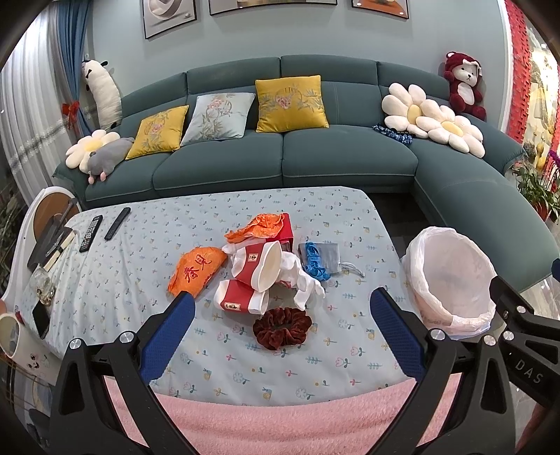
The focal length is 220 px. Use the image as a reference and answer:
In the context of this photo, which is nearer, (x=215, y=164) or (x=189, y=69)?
(x=215, y=164)

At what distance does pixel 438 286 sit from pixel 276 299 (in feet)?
1.550

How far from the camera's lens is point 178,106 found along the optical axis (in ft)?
4.150

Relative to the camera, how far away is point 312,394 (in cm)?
23.8

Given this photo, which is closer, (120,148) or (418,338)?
(418,338)

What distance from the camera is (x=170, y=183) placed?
3.303 feet

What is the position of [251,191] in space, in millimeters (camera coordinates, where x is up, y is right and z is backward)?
(107, -89, -645)

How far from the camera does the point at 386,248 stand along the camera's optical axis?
0.434 m

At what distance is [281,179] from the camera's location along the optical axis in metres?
0.997

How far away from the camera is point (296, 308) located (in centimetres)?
33.0

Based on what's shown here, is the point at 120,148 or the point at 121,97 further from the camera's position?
the point at 121,97

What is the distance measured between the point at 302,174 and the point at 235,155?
1.125ft

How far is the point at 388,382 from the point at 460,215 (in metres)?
0.685

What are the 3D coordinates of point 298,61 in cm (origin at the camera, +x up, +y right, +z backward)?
(115.4, 12.5, -116.8)

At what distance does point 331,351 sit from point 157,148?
1.414 metres

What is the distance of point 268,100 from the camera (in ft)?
3.840

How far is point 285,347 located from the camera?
11.88 inches

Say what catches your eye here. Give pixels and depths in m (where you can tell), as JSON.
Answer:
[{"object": "red box", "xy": [286, 231], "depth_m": 0.418}, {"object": "phone", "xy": [40, 318]}, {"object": "table", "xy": [140, 280], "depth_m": 0.411}, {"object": "blue-and-grey pouch", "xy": [324, 255], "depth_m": 0.410}, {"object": "dark red scrunchie", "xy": [282, 327], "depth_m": 0.313}, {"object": "mug", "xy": [11, 336]}]
